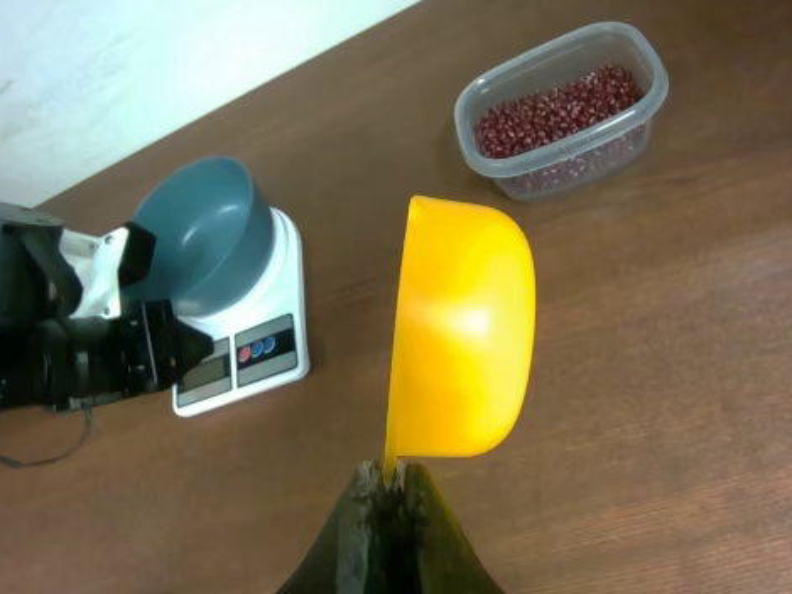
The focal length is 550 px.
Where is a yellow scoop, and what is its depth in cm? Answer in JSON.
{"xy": [465, 304], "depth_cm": 9.6}
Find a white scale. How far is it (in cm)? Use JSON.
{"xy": [259, 360], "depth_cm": 51.5}
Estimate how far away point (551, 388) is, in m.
0.404
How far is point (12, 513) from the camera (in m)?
0.587
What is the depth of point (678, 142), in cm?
45.5
